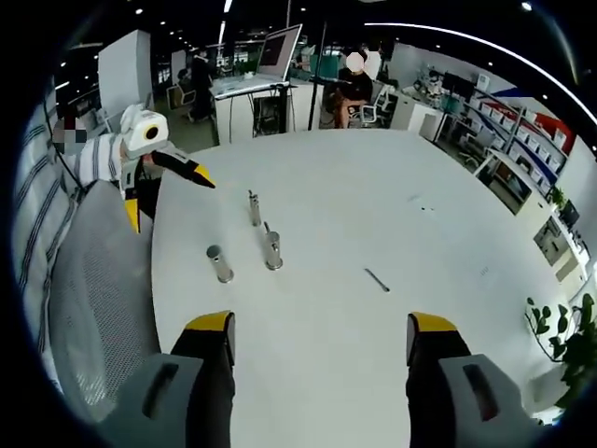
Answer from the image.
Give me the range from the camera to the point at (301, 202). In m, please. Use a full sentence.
The point at (301, 202) lies at roughly 0.395 m from the camera.
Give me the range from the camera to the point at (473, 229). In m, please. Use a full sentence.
The point at (473, 229) lies at roughly 0.412 m from the camera.
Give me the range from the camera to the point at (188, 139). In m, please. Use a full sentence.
The point at (188, 139) lies at roughly 2.283 m from the camera.
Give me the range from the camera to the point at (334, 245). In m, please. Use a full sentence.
The point at (334, 245) lies at roughly 0.330 m from the camera.
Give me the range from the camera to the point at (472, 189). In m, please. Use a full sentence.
The point at (472, 189) lies at roughly 0.576 m from the camera.
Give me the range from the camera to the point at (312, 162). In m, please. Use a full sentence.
The point at (312, 162) lies at roughly 0.505 m from the camera.
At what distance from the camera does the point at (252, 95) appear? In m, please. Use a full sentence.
From the lens, the point at (252, 95) is about 1.558 m away.
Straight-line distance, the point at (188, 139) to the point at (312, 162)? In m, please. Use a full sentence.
In the real scene, the point at (188, 139) and the point at (312, 162) are separated by 2.761 m, point to point.
